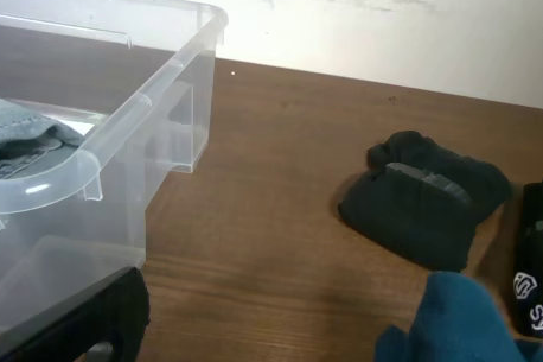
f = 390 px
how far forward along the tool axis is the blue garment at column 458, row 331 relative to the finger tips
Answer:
0.039 m.
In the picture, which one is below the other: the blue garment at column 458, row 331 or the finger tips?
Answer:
The blue garment at column 458, row 331 appears below the finger tips in the picture.
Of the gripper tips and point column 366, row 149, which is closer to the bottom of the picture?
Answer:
The gripper tips are closer to the bottom edge than point column 366, row 149.
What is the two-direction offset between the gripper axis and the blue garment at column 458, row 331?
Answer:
The gripper should go 0.052 m to the right and 0.061 m down.
